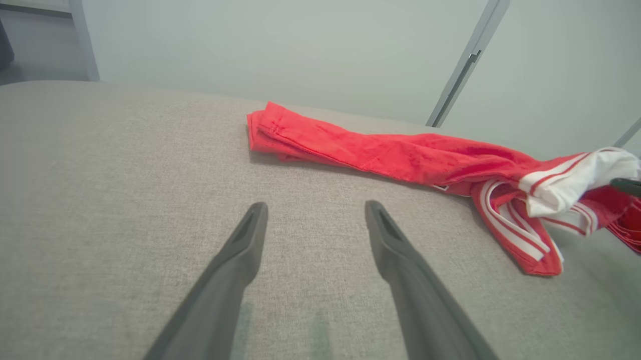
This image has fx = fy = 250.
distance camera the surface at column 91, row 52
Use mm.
Somewhere near 560 mm.

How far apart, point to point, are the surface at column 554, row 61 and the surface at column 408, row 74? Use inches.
That's roughly 18.9 in.

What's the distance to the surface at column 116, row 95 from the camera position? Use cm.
Its depth is about 31.3 cm.

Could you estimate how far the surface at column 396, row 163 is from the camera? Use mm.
Roughly 262 mm.

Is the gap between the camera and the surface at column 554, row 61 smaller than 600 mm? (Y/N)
N

